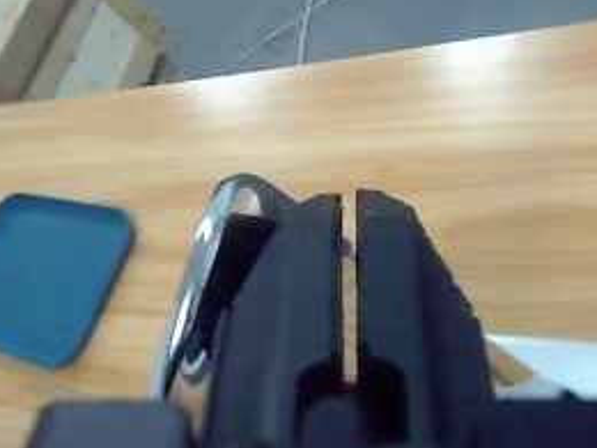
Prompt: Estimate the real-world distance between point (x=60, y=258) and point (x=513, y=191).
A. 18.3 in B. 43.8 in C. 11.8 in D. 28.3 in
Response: A

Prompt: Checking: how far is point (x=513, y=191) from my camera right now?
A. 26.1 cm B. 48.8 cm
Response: B

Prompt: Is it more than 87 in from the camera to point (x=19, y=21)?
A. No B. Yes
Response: A

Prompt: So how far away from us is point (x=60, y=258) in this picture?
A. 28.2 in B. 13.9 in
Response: A

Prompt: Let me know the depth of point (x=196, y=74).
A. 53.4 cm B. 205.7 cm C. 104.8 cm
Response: B

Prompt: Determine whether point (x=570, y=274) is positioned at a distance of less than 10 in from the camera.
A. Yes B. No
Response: B

